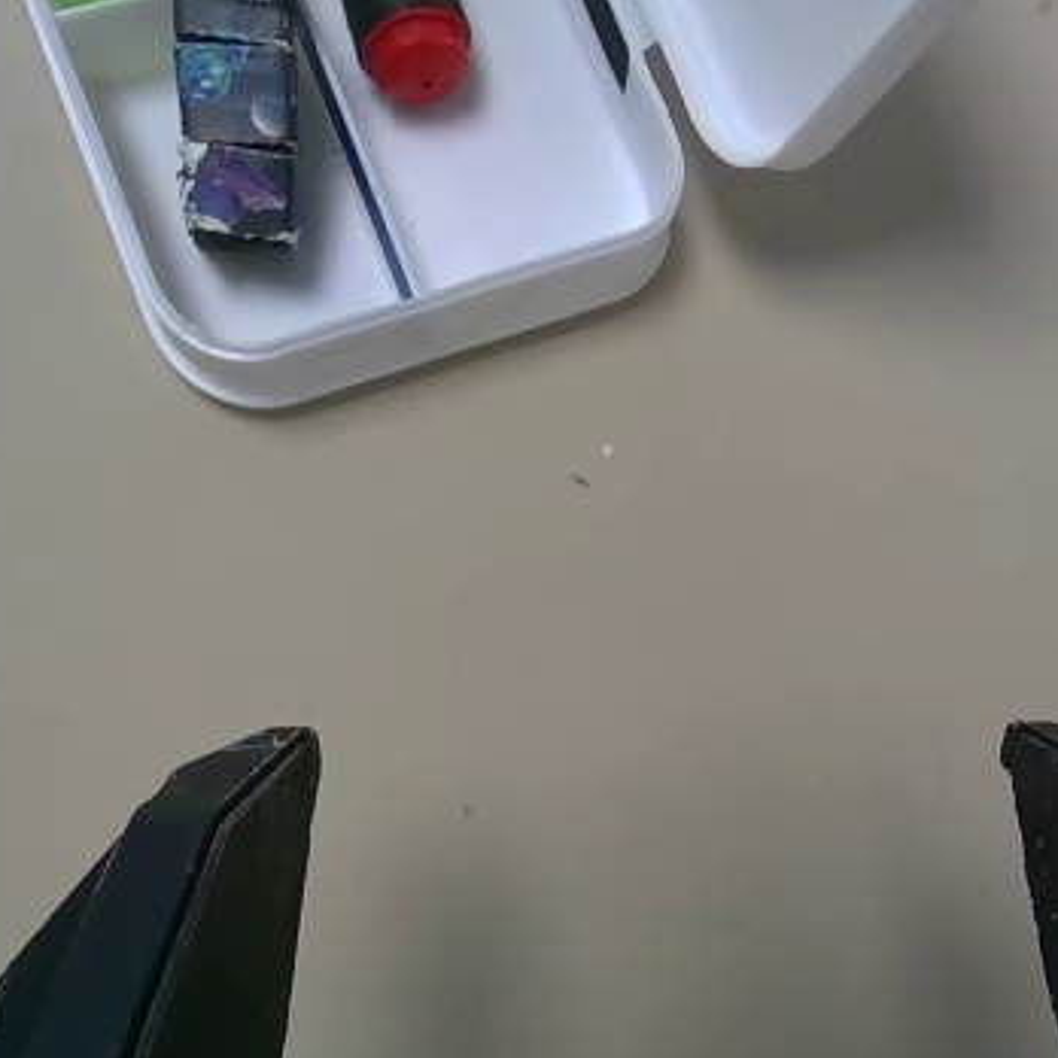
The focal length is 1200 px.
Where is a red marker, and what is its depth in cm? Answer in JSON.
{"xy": [418, 47], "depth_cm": 18.3}
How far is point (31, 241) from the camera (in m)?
0.195
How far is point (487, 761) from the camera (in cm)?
19.0
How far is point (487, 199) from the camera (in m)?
0.200
